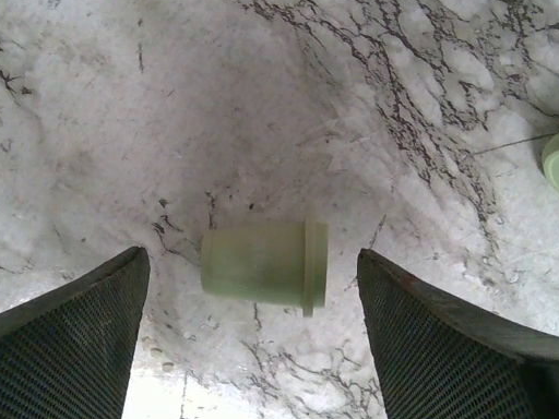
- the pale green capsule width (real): 27 mm
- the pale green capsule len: 43 mm
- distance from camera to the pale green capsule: 139 mm
